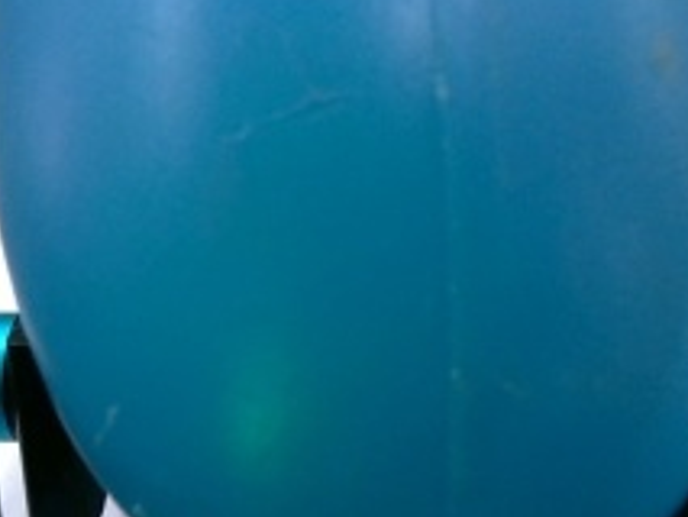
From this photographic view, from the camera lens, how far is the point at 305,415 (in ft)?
0.168

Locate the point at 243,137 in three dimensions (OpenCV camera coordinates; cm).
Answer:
(-0.7, -0.8, 4.8)

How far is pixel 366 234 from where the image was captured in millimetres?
49

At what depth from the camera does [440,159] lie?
49 millimetres

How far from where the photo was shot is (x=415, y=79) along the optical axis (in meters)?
0.048

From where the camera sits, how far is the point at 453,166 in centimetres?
4.9

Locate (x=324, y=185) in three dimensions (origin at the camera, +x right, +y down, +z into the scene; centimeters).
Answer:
(-0.1, -0.5, 4.8)

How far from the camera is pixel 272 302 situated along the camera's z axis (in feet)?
0.163

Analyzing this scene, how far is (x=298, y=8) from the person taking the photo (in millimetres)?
47

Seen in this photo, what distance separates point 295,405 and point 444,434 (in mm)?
11

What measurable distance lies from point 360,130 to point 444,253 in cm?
1.0

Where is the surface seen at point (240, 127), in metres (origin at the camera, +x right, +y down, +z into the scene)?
(-0.007, -0.009, 0.048)

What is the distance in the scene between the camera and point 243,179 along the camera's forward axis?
0.158ft

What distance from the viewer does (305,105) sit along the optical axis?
0.047m
